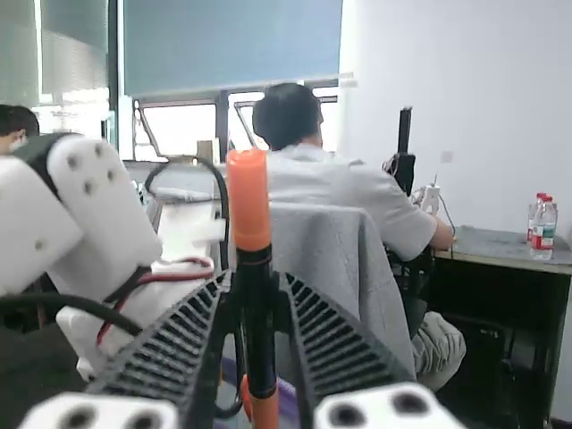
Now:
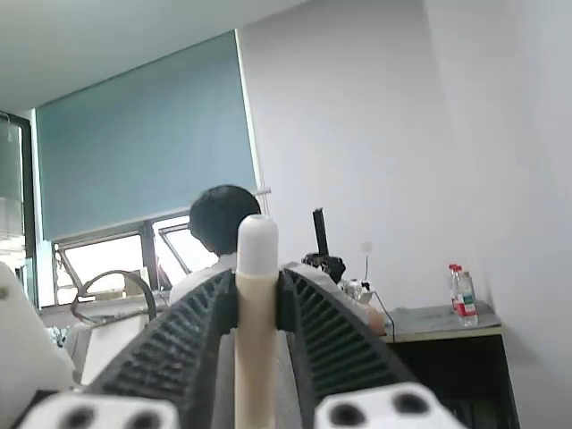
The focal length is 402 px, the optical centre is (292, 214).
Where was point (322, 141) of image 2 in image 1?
[425, 28]
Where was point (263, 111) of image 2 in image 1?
out of view
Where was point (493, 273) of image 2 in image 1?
out of view
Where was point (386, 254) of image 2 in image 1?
[467, 168]
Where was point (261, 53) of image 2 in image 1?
out of view
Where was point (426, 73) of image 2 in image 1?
out of view
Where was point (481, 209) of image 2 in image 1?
out of view
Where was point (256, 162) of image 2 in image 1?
[345, 42]
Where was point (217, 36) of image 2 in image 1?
out of view
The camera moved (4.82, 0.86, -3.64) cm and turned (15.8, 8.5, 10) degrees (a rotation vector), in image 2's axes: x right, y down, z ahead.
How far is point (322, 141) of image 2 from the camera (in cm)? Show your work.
Match in image 1: (425, 28)
Lens distortion: small
Without the rotation = (425, 28) rotated by (-15.8, -8.5, -10) degrees = (332, 141)
Shift in x = 332 - 322 = 10 px
Pixels from centre = 332 - 292 = 40 px
Depth = (focal length * move right - pixels from centre * move ahead) / shift = (402 * 4.82 - 40 * (-3.64)) / 10 = (1937.64 - (-145.6)) / 10 = 2083.24 / 10 = 208.3 cm
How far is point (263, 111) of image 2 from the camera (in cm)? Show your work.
Match in image 1: out of view, so can't triangulate
Estimated depth ~ 217.8 cm
